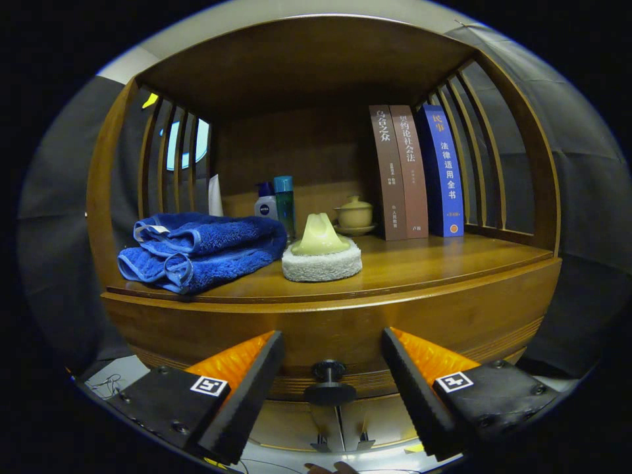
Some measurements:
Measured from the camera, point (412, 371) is 7.3 cm away.
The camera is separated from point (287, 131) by 45.7 cm.
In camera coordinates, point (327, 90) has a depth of 36.0 cm.
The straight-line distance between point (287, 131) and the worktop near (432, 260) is 45.3 cm.
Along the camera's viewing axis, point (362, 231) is 38.5 cm out.
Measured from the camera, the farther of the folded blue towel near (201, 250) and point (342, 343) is the folded blue towel near (201, 250).
